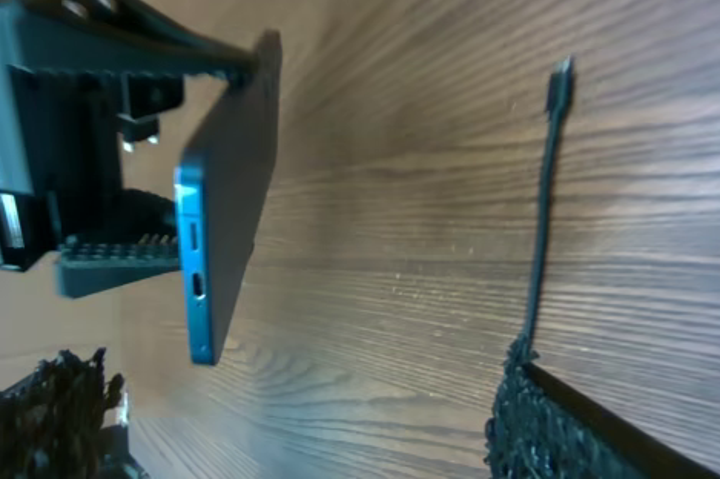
Operator: need to line the fingers up with the phone, which way, left or right?
Robot: left
Operator: Would a 1 in advance of the TCP along its approach vector fall short of the phone?
Robot: yes
